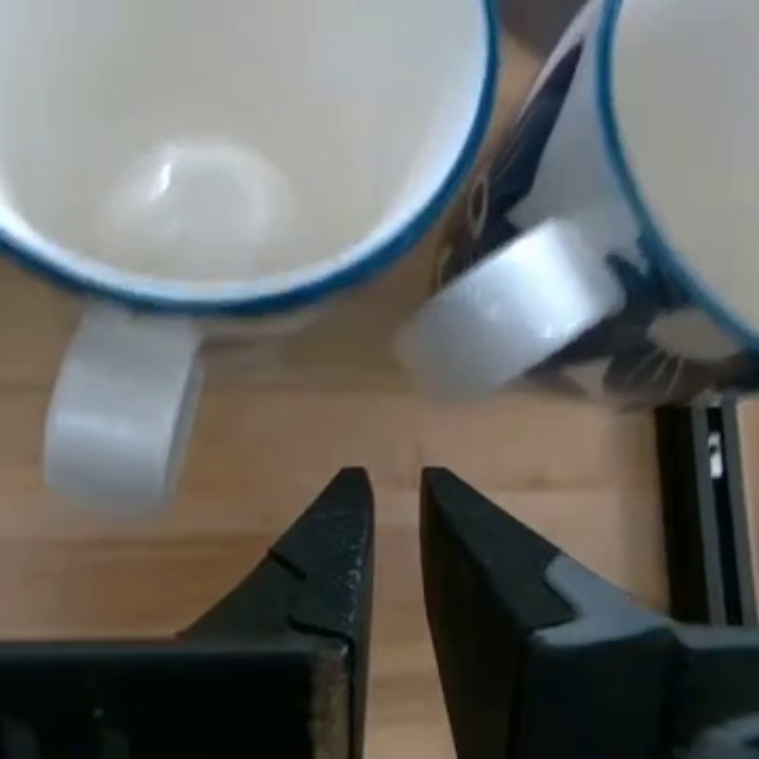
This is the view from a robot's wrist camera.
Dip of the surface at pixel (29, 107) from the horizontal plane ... 85°
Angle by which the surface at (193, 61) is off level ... 88°
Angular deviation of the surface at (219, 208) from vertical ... 72°
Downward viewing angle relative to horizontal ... 74°
